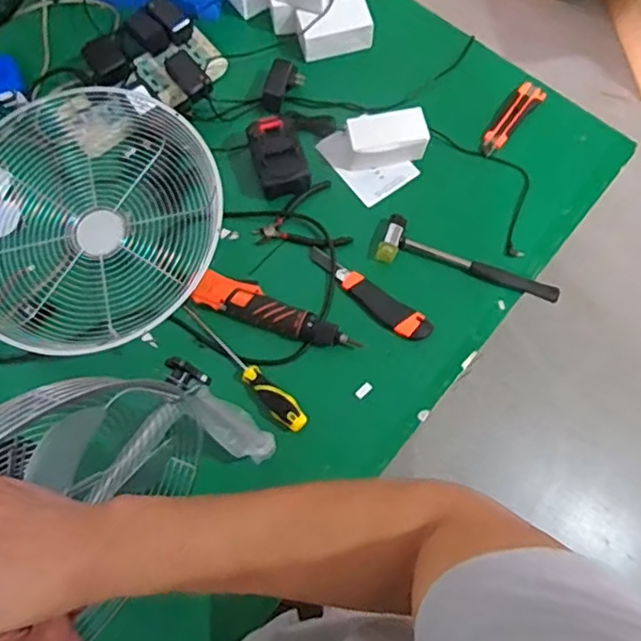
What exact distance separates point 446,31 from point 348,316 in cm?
53.1

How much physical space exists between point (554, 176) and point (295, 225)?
411 mm

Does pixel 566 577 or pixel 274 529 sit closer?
pixel 566 577

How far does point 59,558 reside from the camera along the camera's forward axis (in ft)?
1.133

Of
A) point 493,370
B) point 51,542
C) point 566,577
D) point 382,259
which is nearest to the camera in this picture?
point 566,577

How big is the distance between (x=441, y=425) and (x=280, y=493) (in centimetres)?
118.3

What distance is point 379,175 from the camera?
36.31 inches

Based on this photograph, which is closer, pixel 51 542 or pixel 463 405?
pixel 51 542

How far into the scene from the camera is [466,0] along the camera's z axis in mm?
1880

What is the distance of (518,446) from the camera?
4.751 ft

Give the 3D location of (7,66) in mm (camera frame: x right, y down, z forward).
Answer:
(-525, -426, 993)

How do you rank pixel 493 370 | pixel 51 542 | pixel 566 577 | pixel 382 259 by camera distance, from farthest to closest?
1. pixel 493 370
2. pixel 382 259
3. pixel 51 542
4. pixel 566 577

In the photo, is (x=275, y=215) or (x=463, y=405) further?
(x=463, y=405)

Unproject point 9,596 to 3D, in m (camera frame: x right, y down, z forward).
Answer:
(-0.175, 0.156, 0.333)

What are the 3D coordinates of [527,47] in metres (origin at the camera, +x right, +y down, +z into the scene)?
(0.647, -0.853, 1.849)

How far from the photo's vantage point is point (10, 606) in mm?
334

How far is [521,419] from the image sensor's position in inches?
57.34

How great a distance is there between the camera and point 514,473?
4.720 ft

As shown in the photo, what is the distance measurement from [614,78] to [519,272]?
1.331 metres

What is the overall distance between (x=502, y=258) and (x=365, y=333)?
235 mm

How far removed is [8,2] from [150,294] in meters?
0.641

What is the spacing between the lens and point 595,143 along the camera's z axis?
93.7cm

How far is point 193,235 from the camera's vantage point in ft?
2.922
